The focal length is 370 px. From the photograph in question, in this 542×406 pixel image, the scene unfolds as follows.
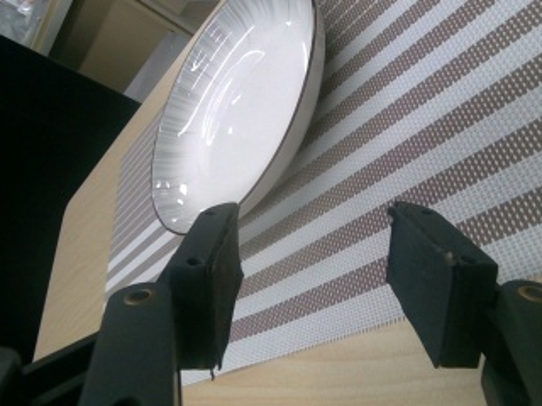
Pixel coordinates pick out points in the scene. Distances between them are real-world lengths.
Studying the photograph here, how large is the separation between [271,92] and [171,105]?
10.5cm

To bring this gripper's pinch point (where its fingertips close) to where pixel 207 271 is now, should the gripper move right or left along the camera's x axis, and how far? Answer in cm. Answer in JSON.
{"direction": "left", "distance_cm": 2.4}

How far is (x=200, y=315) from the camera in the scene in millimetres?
73

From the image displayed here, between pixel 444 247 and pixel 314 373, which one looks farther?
pixel 314 373

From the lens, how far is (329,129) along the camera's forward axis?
201mm

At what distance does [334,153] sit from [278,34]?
0.112 meters

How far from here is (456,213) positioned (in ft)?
0.446

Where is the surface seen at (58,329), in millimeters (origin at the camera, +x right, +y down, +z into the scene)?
(-285, 169, 496)

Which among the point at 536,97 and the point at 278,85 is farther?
the point at 278,85

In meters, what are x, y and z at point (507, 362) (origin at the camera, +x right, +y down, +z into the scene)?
(0.041, 0.027, 0.061)

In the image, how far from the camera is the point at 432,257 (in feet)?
0.240

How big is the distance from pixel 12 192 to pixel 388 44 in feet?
4.923

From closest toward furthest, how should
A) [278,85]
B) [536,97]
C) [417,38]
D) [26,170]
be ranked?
[536,97], [417,38], [278,85], [26,170]

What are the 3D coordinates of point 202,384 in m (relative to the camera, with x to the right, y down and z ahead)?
(-0.042, 0.113, 0.228)

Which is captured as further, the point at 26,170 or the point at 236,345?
the point at 26,170

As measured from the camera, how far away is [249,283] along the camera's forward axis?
0.217m

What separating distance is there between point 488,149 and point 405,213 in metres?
0.073

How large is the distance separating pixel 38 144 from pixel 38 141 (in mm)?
12

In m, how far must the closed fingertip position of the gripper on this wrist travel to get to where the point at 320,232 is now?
0.075

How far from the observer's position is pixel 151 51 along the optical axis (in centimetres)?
165.5

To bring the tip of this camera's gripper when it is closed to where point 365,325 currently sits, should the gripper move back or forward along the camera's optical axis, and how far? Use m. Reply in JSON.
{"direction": "forward", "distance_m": 0.041}

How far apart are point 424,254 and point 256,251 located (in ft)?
0.495

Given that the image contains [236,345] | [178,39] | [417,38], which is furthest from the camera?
[178,39]

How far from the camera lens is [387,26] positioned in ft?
0.617

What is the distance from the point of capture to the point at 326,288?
0.571ft

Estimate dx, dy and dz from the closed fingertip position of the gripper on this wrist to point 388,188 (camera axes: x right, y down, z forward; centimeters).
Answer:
(4.1, -1.5, 5.0)

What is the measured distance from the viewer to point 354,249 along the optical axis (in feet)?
0.548
